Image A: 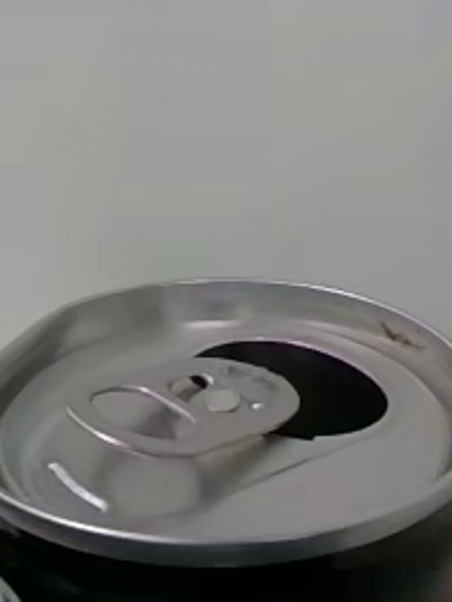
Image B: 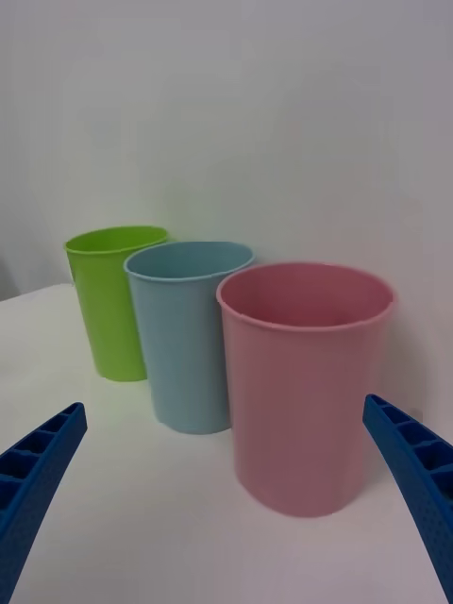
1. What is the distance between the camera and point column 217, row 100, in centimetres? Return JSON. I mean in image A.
{"result_cm": 40.7}
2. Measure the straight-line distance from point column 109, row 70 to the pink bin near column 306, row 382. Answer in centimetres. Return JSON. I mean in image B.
{"result_cm": 60.0}
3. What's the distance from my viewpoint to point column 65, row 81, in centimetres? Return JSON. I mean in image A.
{"result_cm": 50.5}
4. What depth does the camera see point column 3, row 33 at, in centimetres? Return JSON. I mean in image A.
{"result_cm": 54.6}
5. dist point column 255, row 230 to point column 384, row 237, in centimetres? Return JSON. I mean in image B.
{"result_cm": 17.5}
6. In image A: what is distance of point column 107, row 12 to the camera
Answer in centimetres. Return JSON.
{"result_cm": 45.8}
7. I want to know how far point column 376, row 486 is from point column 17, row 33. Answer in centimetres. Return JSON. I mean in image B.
{"result_cm": 104.9}
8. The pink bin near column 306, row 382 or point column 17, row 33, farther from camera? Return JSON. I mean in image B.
{"result": "point column 17, row 33"}
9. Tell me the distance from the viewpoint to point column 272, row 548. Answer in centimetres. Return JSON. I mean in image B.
{"result_cm": 34.9}
